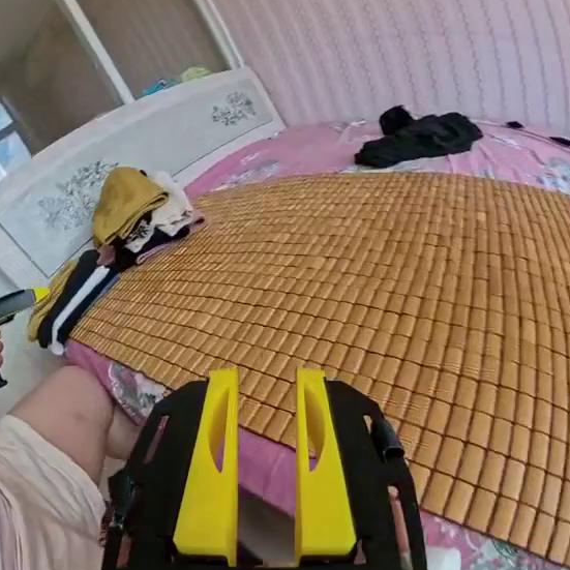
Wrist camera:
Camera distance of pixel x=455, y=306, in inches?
I'd estimate 14.8 inches.

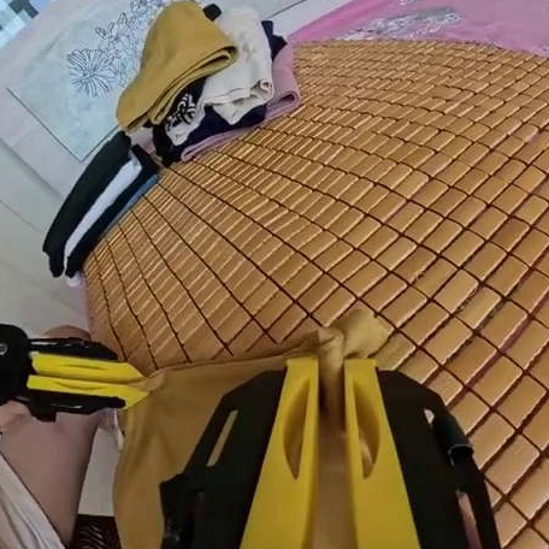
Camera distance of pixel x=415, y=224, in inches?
I'd estimate 11.8 inches.

